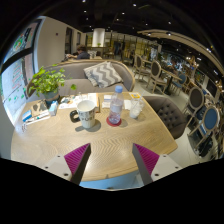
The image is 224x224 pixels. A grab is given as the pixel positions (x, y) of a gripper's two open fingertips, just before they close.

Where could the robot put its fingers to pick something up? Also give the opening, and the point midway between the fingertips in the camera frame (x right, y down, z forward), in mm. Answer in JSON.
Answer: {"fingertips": [[111, 93], [125, 94]], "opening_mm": 63, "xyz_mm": [26, -79, 382]}

